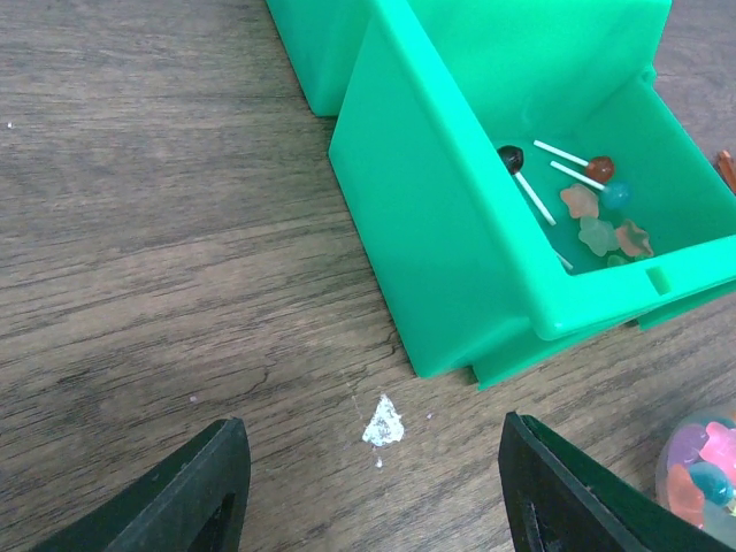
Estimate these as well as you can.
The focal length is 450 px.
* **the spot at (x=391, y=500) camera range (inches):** 5.4
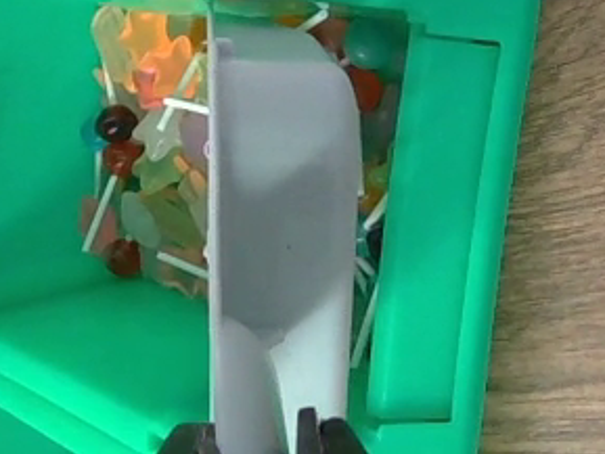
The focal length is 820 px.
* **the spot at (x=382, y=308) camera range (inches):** 7.3
